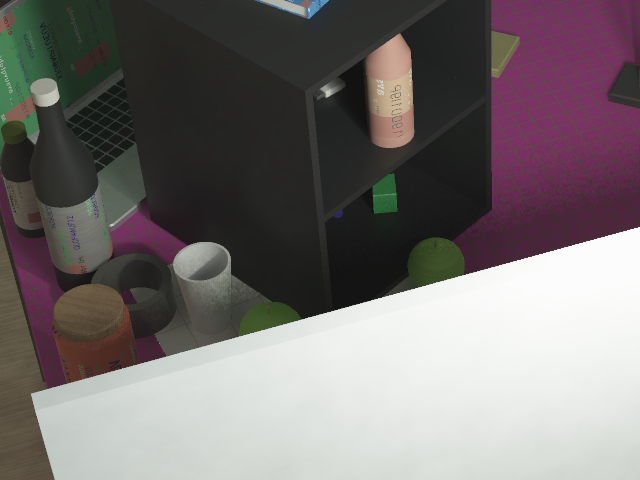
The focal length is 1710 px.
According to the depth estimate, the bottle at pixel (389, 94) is 192 centimetres from the camera.
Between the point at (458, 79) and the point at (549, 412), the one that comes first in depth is the point at (549, 412).
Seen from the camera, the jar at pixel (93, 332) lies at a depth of 186 centimetres.
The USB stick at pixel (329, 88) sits 204 centimetres from the camera.
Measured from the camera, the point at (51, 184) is 198 centimetres away.
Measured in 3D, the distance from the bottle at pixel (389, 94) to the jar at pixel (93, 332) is 42 centimetres.
